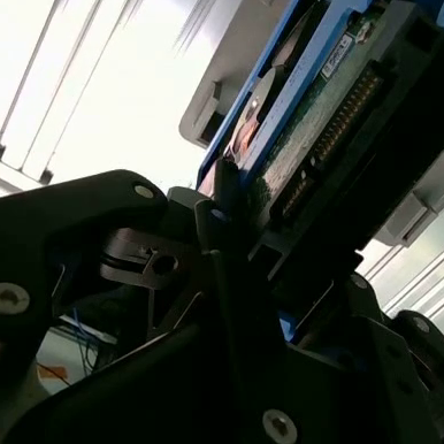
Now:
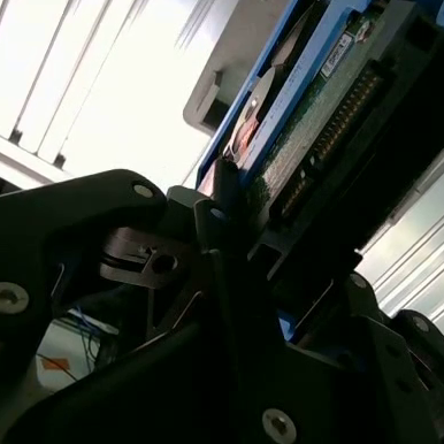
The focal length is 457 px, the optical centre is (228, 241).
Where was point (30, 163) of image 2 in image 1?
[14, 180]
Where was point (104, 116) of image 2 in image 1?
[94, 129]
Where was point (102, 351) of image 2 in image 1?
[100, 359]
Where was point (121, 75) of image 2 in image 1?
[112, 85]
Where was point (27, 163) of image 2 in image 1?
[10, 180]
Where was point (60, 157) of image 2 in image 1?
[47, 172]
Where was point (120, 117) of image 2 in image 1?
[111, 130]
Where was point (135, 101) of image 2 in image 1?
[127, 113]
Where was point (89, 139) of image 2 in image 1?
[78, 154]
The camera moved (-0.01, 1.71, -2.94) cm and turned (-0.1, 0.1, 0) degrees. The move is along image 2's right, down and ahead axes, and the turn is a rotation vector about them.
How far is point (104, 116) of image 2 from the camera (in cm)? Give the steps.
In image 1: (94, 129)
Lens distortion: small
Without the rotation = (94, 129) rotated by (0.1, -0.1, 0) degrees = (93, 128)
Parallax in y = 128 - 116 = 12 px
Pixels from centre = 128 - 241 = -113 px
Depth = (focal length × move down - pixels from centre × move ahead) / parallax = (457 × 1.71 - (-113) × (-2.94)) / 12 = (781.47 - 332.22) / 12 = 449.25 / 12 = 37.4 cm
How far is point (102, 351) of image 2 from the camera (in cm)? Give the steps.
In image 1: (100, 359)
Lens distortion: small
Without the rotation = (100, 359) rotated by (0.1, -0.1, 0) degrees = (99, 358)
Parallax in y = 358 - 351 = 7 px, too small to triangulate
Estimated depth ≈ 134.8 cm
